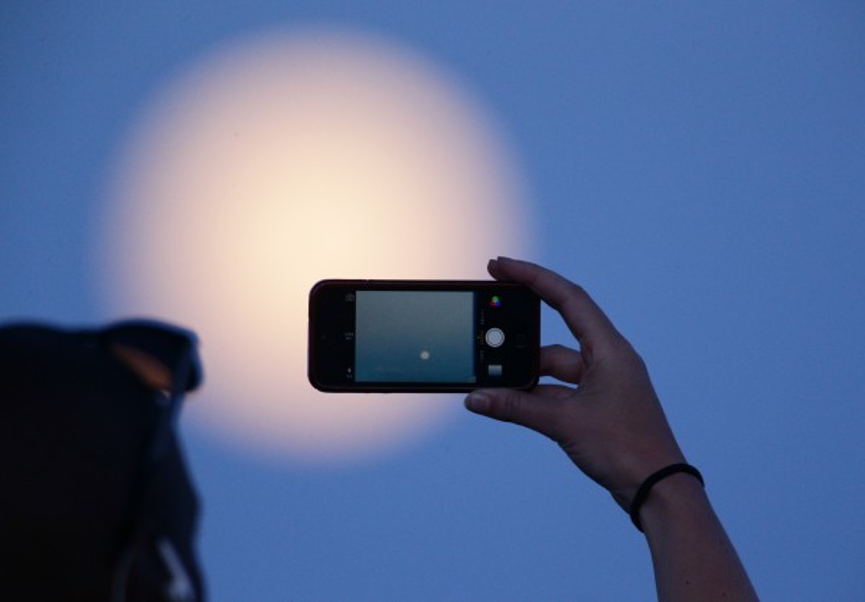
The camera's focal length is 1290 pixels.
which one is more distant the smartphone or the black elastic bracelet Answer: The smartphone.
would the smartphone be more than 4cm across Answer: Yes.
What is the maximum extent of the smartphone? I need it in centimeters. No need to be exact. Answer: 13cm.
